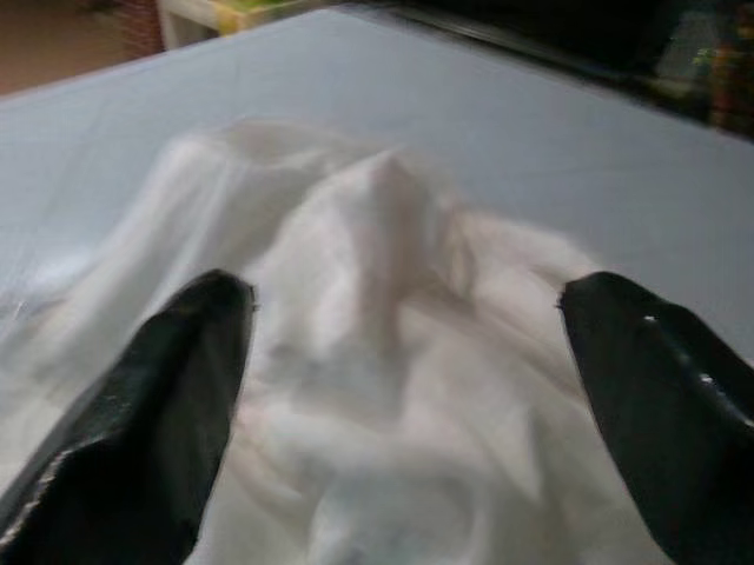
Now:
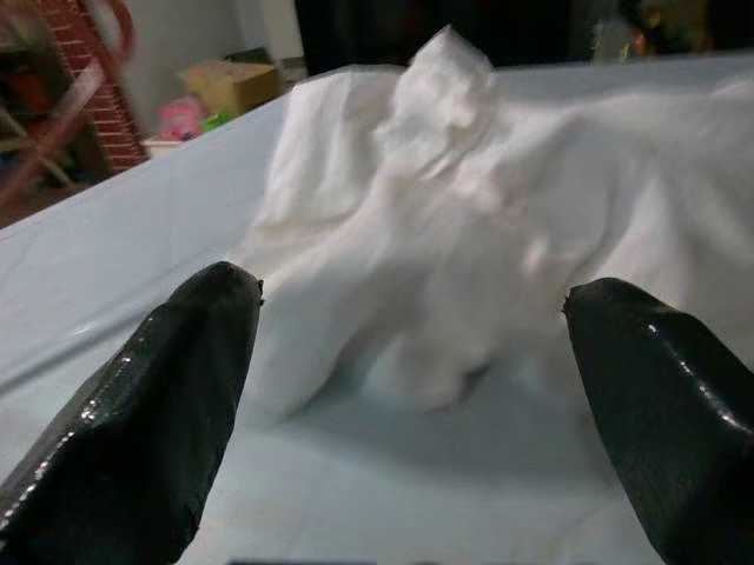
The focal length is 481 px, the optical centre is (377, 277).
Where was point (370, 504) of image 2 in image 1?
out of view
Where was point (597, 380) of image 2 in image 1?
on the gripper
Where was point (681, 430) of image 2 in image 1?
on the gripper
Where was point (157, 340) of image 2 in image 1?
on the gripper
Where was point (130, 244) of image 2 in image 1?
out of view
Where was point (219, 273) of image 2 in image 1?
on the gripper
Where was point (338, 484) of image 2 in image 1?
out of view
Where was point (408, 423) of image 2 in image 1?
out of view
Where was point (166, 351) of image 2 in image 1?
on the gripper
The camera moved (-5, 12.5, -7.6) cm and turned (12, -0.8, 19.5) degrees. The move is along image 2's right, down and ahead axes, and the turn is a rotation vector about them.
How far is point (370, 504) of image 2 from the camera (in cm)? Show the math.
Same point in image 1: out of view, so can't triangulate
Depth ≈ 17.6 cm
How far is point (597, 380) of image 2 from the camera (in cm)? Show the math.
Same point in image 1: it moves with the camera, so can't triangulate
Depth ≈ 8.8 cm
